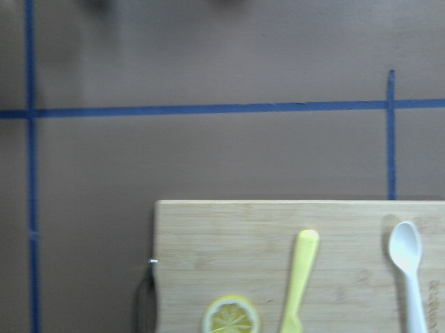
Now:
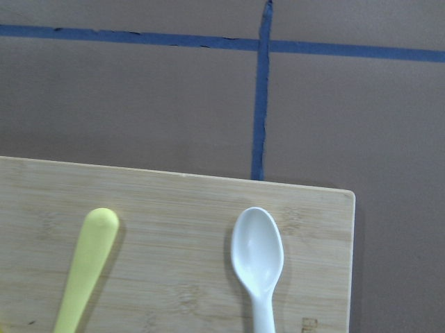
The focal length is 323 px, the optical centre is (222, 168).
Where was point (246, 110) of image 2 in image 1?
[382, 152]
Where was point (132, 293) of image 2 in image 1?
[329, 277]
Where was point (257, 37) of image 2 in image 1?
[385, 99]
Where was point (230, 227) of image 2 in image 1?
[384, 233]
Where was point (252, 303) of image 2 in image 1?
[403, 276]
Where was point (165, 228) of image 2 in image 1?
[344, 237]
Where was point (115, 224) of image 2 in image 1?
[317, 238]
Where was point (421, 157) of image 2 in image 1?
out of view
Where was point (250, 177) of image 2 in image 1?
[388, 197]
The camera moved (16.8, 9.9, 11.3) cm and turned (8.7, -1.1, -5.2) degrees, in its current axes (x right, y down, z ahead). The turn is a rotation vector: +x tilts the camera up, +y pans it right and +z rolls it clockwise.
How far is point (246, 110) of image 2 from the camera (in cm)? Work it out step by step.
Match in image 1: (382, 152)
Lens distortion: small
With the camera's turn undone = (382, 152) rotated by (-8.7, 1.1, 5.2) degrees = (390, 216)
Shift in x = 390 - 246 = 144 px
Pixels from centre = 390 - 222 = 168 px
Depth = (focal length * move right - pixels from centre * move ahead) / shift = (323 * 16.8 - 168 * 11.3) / 144 = (5426.4 - 1898.4) / 144 = 3528 / 144 = 24.5 cm
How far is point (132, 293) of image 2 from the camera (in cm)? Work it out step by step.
Match in image 1: (329, 277)
Lens distortion: small
With the camera's turn undone = (329, 277) rotated by (-8.7, 1.1, 5.2) degrees = (330, 347)
Shift in x = 330 - 132 = 198 px
Pixels from centre = 330 - 222 = 108 px
Depth = (focal length * move right - pixels from centre * move ahead) / shift = (323 * 16.8 - 108 * 11.3) / 198 = (5426.4 - 1220.4) / 198 = 4206 / 198 = 21.2 cm
